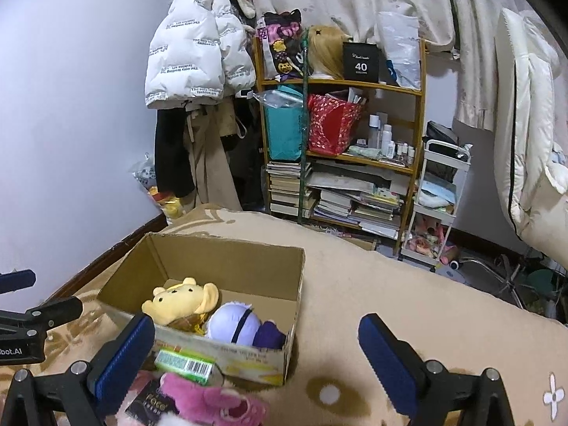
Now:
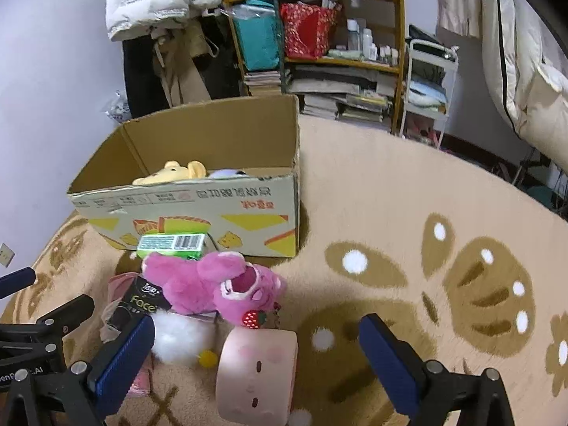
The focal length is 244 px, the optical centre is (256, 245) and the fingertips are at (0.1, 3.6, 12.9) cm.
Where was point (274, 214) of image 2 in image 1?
[268, 366]
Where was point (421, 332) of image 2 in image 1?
out of view
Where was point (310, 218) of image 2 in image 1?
[300, 353]
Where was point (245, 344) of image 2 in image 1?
out of view
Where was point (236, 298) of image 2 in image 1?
[230, 420]
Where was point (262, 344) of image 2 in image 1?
out of view
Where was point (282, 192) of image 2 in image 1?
[275, 359]
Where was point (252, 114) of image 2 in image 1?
[265, 260]
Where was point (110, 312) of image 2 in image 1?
[128, 402]
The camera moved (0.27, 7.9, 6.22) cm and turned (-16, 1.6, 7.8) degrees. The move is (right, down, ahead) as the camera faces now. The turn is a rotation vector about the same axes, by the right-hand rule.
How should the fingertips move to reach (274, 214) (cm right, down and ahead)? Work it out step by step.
In image 1: (268, 366)
Lens distortion: too large to triangulate
Depth: about 19.4 cm
Right of the camera = (x - centre x) * depth / focal length = (274 - 256) * 19.4 / 244 = 1.4 cm
Down from the camera = (y - centre y) * depth / focal length = (214 - 245) * 19.4 / 244 = -2.5 cm
Offset = (right, down, depth) - fingertips = (1.4, -2.5, 19.4) - (0.1, 3.6, 12.9) = (1.3, -6.1, 6.5) cm
Between the fingers? no
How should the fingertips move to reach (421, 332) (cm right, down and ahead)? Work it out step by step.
In image 1: out of view, so can't triangulate
Depth: about 18.0 cm
Right of the camera: about 15.4 cm
Down from the camera: about 8.2 cm
Offset = (right, down, depth) - fingertips = (15.4, 8.2, 18.0) - (0.1, 3.6, 12.9) = (15.3, 4.6, 5.1) cm
Between the fingers? no
